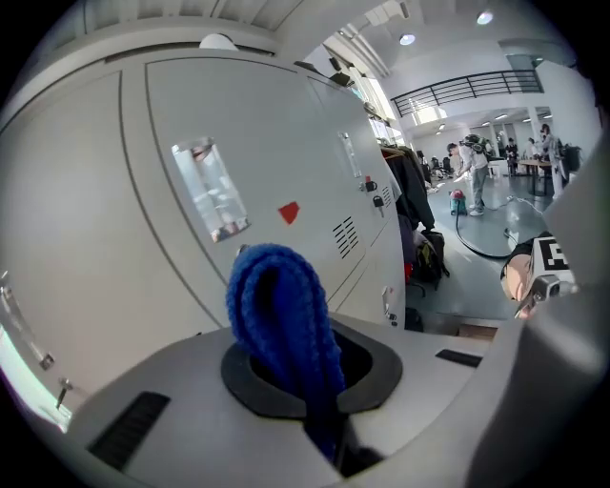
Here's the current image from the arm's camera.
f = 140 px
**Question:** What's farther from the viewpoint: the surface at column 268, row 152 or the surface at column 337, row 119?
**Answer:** The surface at column 337, row 119, it's more distant.

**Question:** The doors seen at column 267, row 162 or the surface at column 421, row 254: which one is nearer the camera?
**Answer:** Should be the doors seen at column 267, row 162.

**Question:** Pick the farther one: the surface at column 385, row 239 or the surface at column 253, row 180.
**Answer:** The surface at column 385, row 239 is farther.

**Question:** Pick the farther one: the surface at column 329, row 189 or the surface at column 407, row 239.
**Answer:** the surface at column 407, row 239

